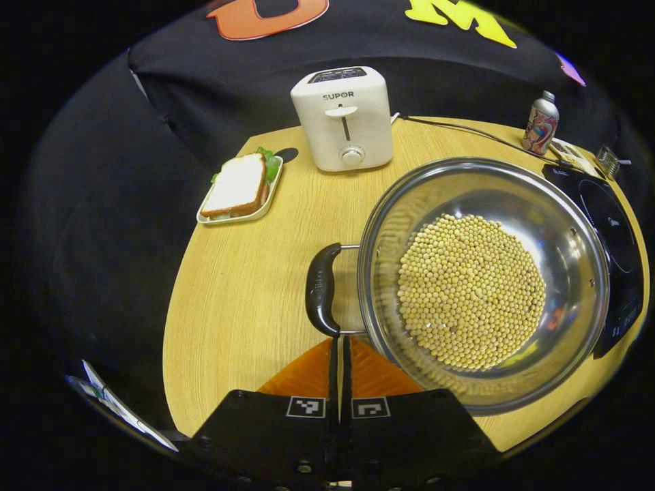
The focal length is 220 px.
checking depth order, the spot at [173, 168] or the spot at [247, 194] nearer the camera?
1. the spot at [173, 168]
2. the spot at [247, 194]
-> 2
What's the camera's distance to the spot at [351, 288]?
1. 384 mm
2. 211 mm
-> 2
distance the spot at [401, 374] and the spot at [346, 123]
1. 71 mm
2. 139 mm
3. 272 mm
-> 3
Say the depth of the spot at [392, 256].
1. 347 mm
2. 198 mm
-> 2
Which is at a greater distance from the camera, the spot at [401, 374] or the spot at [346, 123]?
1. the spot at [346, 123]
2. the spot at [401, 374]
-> 1
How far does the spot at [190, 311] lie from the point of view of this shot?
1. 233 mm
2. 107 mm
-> 1
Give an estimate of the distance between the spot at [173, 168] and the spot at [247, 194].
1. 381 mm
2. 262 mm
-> 1
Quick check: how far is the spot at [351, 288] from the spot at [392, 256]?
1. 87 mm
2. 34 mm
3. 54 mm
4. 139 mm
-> 3
